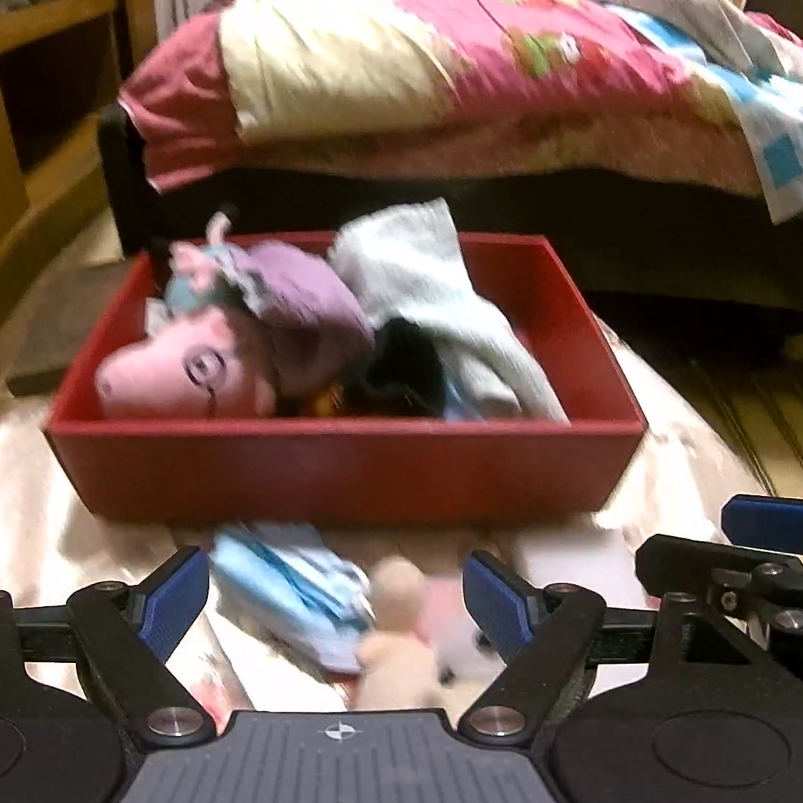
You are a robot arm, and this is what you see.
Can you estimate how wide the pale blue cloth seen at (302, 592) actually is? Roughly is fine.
5cm
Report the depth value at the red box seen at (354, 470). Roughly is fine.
24cm
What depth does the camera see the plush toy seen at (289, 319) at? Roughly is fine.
25cm
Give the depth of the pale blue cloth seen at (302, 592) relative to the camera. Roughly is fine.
24cm
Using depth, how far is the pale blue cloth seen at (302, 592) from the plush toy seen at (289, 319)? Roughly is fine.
12cm
